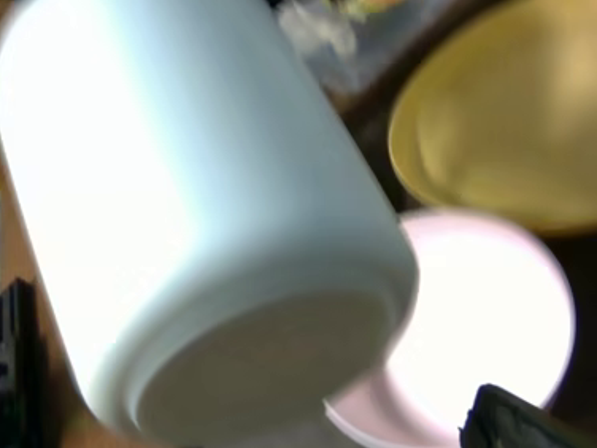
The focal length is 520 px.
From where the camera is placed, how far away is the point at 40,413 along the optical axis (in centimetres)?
42.9

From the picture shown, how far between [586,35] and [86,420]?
442 mm

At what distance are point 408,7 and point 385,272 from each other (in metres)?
0.450

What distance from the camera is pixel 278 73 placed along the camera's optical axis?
94 millimetres

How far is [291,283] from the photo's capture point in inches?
2.85

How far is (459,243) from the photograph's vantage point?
0.269 metres

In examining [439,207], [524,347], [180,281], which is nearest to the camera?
[180,281]

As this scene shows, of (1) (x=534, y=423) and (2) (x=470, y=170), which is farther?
(2) (x=470, y=170)

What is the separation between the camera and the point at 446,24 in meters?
0.438

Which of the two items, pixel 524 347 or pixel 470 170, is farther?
pixel 470 170

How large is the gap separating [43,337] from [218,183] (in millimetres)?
511

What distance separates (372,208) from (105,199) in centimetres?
4.1

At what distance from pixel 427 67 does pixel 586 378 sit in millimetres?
230

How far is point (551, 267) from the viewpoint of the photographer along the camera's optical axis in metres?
0.229

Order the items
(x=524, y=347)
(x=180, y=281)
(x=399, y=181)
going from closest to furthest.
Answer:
(x=180, y=281)
(x=524, y=347)
(x=399, y=181)

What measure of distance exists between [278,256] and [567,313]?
0.600ft

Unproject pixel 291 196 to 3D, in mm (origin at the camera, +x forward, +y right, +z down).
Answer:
(75, -1, -4)

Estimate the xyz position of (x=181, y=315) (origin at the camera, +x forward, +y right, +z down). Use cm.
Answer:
(6.9, -1.6, 1.3)

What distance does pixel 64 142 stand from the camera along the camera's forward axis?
79mm

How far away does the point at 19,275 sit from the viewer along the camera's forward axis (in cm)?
61.3

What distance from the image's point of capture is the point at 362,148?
0.409 meters

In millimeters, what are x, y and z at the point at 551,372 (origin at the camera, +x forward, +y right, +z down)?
(209, 94, 56)
